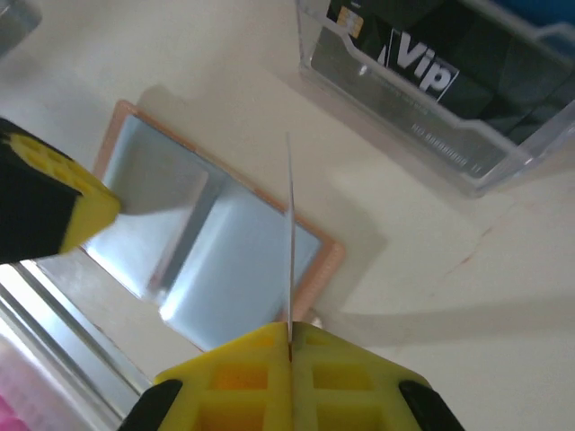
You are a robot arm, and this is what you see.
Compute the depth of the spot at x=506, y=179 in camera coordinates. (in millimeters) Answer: 149 millimeters
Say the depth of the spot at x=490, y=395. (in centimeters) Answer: 16.6 centimeters
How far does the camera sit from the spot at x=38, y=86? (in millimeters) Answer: 235 millimeters
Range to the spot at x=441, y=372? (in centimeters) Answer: 17.2 centimeters
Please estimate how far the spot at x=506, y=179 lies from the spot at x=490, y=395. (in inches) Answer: 4.0 inches
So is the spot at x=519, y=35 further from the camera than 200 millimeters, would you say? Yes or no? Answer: no
